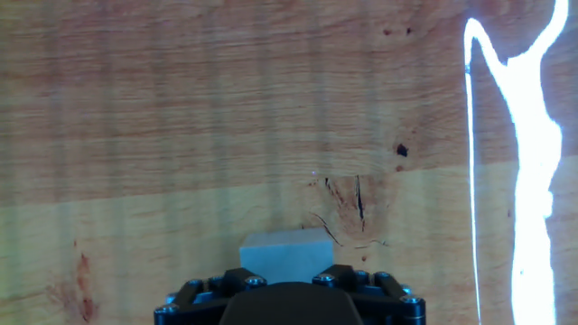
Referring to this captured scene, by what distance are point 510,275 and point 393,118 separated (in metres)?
0.153

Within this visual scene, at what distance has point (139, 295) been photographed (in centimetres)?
31.2

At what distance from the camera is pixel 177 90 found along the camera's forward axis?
1.032 ft

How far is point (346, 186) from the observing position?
316 mm

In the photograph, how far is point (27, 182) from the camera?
31.1cm

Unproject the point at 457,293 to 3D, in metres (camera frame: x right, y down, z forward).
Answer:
(0.128, 0.097, 0.317)

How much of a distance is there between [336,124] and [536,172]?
16.1 centimetres

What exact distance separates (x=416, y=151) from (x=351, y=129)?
0.175ft

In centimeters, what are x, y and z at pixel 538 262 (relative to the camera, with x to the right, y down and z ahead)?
(19.2, 7.3, 31.9)

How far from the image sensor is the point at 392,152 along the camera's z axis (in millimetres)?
317

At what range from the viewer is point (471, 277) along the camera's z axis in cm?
31.8

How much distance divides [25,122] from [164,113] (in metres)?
0.106

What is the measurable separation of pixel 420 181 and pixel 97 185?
0.249 m

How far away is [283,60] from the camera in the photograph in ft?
1.038

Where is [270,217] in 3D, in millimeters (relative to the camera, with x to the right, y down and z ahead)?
(-17, 38, 315)

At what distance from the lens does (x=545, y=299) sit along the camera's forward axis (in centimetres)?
31.9

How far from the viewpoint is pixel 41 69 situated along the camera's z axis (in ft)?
1.025

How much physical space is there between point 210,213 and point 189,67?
114 mm
